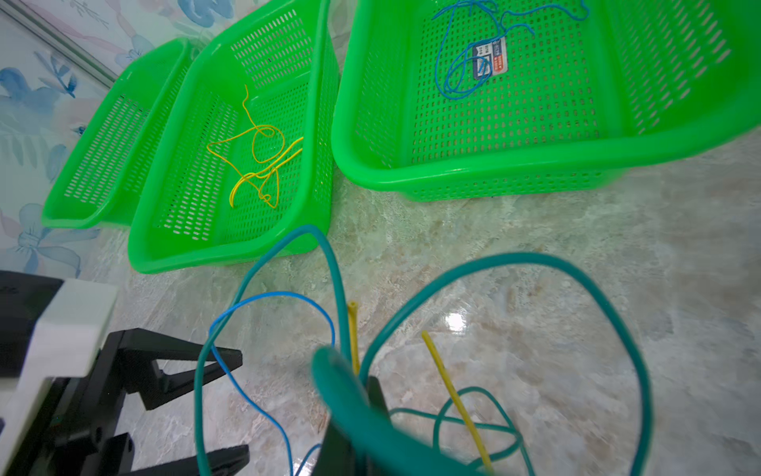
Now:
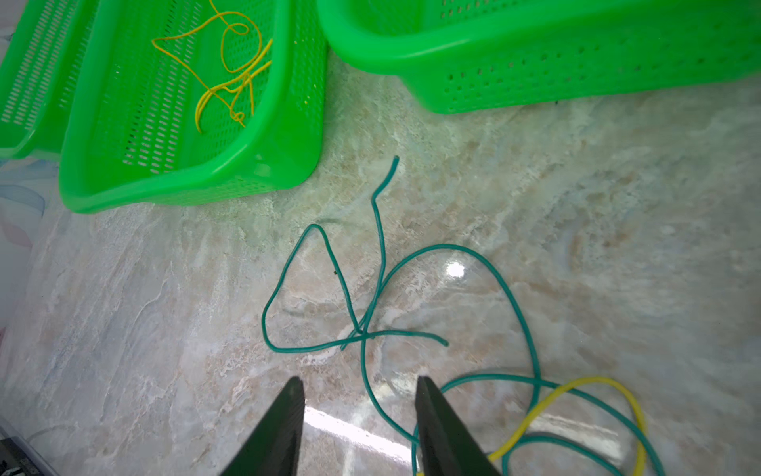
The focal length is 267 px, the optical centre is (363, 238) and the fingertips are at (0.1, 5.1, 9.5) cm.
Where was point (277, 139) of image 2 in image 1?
[301, 222]
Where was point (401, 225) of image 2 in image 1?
[390, 280]
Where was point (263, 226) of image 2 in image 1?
[282, 282]
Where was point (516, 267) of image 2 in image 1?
[472, 312]
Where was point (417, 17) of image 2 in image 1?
[396, 151]
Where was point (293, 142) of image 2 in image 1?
[311, 222]
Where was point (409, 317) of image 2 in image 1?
[397, 352]
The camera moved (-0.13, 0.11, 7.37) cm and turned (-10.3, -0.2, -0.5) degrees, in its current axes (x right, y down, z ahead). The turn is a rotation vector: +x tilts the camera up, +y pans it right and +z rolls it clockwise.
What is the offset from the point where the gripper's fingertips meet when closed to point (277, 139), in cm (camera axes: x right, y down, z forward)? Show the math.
Same point in image 1: (301, 222)
Lens distortion: small, but non-square pixels can throw off triangulation
Depth ≈ 18.1 cm
Right of the camera ≈ -5.8 cm
Down from the camera ≈ -6.3 cm
Offset = (right, down, depth) - fingertips = (-5.8, -6.3, 18.1) - (0.1, 5.1, 9.5) = (-5.9, -11.4, 8.6) cm
Would the fingertips close on that exact spot? no
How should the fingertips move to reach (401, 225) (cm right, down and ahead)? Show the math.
Same point in image 1: (390, 280)
Lens distortion: small
With the camera's turn undone = (390, 280) rotated by (10.3, 0.2, 0.5) degrees = (390, 232)
Disparity in x = 390 - 401 = -11 px
Pixels from centre = 390 - 363 = 27 px
Depth = (focal length · move right - pixels from centre · move ahead) / disparity = (267 · (-0.13) - 27 · 7.37) / (-11) = (-34.71 - 198.99) / (-11) = -233.7 / (-11) = 21.2 cm
Right of the camera = (x - centre x) · depth / focal length = (401 - 363) · 21.2 / 267 = 3.0 cm
Down from the camera = (y - centre y) · depth / focal length = (225 - 238) · 21.2 / 267 = -1.0 cm
Offset = (right, down, depth) - fingertips = (3.0, -1.0, 21.2) - (0.1, 5.1, 9.5) = (2.9, -6.1, 11.7) cm
Would the fingertips close on that exact spot? no
